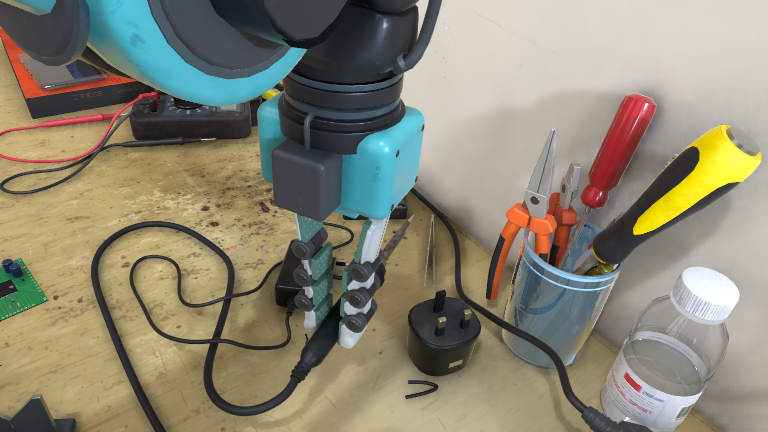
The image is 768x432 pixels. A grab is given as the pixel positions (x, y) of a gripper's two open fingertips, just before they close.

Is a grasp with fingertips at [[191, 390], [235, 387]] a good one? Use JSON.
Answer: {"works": true}

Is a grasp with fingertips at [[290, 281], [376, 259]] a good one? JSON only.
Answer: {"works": false, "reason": "finger_hits_object"}

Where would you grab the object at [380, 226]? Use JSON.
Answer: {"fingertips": [[269, 253], [337, 227]]}

